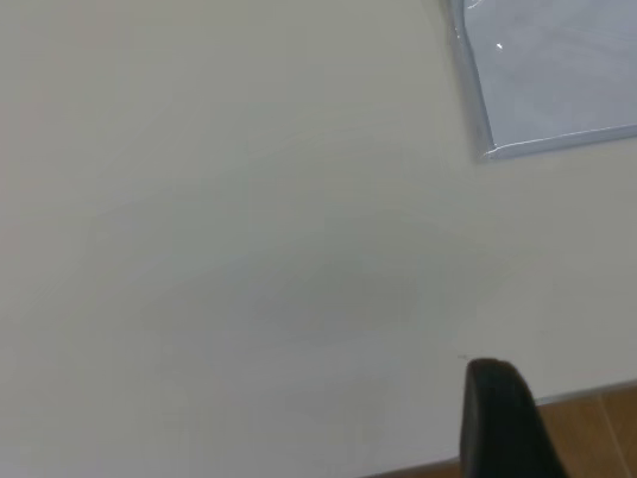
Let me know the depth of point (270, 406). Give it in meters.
0.472 meters

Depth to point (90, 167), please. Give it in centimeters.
55.9 centimeters

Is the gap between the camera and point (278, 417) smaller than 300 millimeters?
no

